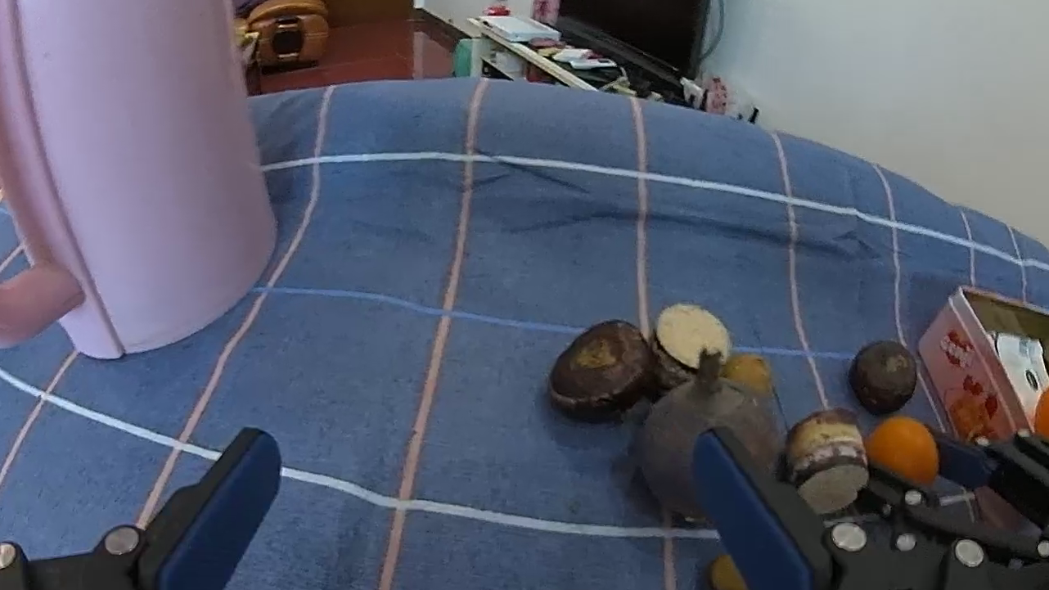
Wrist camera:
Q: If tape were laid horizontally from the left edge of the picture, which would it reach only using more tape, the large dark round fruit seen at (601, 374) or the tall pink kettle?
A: the large dark round fruit
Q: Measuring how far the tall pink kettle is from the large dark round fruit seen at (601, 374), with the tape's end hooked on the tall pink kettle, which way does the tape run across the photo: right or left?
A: right
